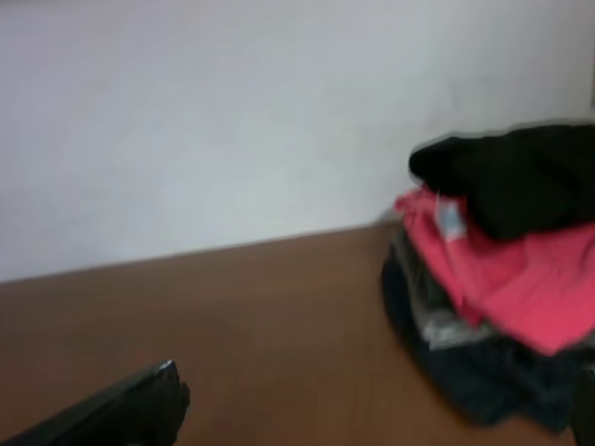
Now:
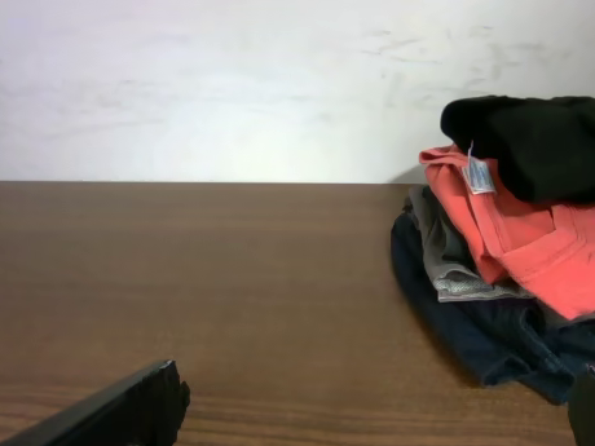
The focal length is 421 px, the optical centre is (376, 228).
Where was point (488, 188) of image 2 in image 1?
[460, 233]
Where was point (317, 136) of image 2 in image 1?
[298, 191]
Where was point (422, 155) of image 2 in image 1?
[397, 203]
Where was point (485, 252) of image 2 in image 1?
[464, 299]
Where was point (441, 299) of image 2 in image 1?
[432, 348]
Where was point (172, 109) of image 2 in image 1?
[156, 188]
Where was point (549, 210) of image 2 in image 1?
[520, 244]
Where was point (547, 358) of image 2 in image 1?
[540, 392]
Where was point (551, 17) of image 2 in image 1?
[499, 47]
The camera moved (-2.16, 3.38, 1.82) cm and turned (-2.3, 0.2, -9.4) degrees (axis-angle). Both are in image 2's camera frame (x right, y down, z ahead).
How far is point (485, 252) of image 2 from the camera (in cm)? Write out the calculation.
Same point in image 1: (464, 299)
Lens distortion: small
With the camera's turn undone = (464, 299) rotated by (2.3, -0.2, 9.4) degrees = (451, 295)
Shift in y = 295 - 252 = 43 px
Pixels from centre = 295 - 228 = 67 px
Depth = (focal length × move down - pixels from centre × move ahead) / shift = (421 × 3.38 - 67 × 1.82) / 43 = (1422.98 - 121.94) / 43 = 1301.04 / 43 = 30.3 cm
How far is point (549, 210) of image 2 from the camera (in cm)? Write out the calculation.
Same point in image 1: (520, 244)
Lens distortion: small
With the camera's turn undone = (520, 244) rotated by (2.3, -0.2, 9.4) degrees = (515, 250)
Shift in y = 250 - 210 = 40 px
Pixels from centre = 250 - 228 = 22 px
Depth = (focal length × move down - pixels from centre × move ahead) / shift = (421 × 3.38 - 22 × 1.82) / 40 = (1422.98 - 40.04) / 40 = 1382.94 / 40 = 34.6 cm
